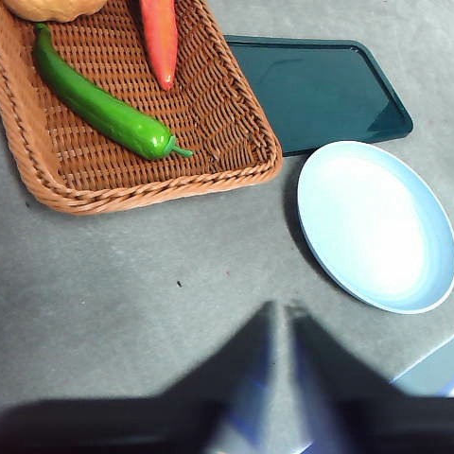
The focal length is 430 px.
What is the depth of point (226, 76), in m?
0.391
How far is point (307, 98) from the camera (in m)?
0.513
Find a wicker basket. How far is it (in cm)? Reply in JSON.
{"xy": [78, 172], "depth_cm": 33.0}
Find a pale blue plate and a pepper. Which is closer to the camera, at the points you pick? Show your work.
Pale blue plate: at (376, 227), depth ≈ 46.7 cm
Pepper: at (135, 130), depth ≈ 33.5 cm
Comparison: 33.5 < 46.7
Closer to the camera: pepper
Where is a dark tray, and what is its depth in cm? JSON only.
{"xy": [324, 92], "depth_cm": 53.3}
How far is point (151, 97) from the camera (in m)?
0.398
